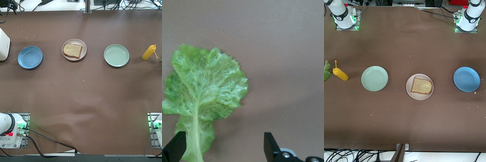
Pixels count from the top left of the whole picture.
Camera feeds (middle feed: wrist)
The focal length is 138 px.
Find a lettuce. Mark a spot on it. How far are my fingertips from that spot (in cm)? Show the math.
Where the fingertips would meet: pixel (226, 135), depth ≈ 16.4 cm
Lettuce: pixel (202, 92), depth ≈ 18.8 cm
Forward = object depth - fingertip depth = 18.8 - 16.4 = 2.4 cm
Right of the fingertips ≈ -3.3 cm
Down from the fingertips ≈ -5.0 cm
Total distance = √(forward² + right² + down²) = √(2.4² + (-3.3)² + (-5.0)²) = 6.5 cm
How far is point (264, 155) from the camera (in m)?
0.23
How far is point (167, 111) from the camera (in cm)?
19.2
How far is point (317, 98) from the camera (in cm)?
22.4
